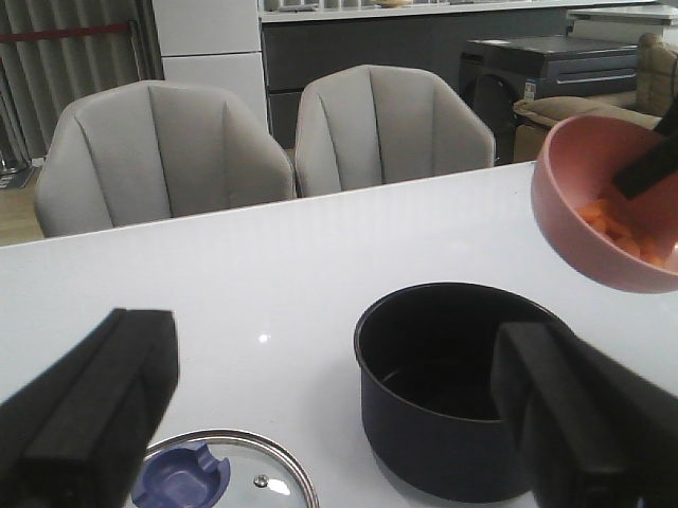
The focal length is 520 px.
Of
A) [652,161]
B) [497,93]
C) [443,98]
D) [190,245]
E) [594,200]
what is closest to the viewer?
[652,161]

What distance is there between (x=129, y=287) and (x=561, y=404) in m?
0.645

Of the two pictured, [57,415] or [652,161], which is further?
[652,161]

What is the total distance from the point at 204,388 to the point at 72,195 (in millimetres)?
595

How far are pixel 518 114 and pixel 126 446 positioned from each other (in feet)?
5.927

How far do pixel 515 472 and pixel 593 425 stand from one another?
32.0cm

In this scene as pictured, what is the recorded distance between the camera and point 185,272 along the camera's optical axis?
68.5 cm

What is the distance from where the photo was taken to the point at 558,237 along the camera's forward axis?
33.1 cm

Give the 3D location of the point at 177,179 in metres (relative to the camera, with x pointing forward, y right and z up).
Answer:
(1.063, -0.329, 0.108)

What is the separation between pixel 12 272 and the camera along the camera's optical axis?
0.693m

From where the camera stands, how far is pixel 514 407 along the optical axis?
0.331ft

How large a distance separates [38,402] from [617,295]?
643 millimetres

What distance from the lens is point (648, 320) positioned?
0.563 m

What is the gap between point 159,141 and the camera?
1.048 meters

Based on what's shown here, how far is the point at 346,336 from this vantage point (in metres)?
0.552

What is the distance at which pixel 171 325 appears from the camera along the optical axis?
103 mm

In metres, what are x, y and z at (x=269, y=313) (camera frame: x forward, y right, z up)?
(0.596, -0.080, -0.093)

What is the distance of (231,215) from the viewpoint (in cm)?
84.5

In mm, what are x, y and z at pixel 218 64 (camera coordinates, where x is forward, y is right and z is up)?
(2581, -595, 829)

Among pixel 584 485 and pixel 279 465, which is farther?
pixel 279 465

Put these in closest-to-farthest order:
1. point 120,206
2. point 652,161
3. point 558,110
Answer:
1. point 652,161
2. point 120,206
3. point 558,110

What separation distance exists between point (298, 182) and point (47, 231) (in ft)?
1.500

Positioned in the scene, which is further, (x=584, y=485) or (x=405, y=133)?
(x=405, y=133)
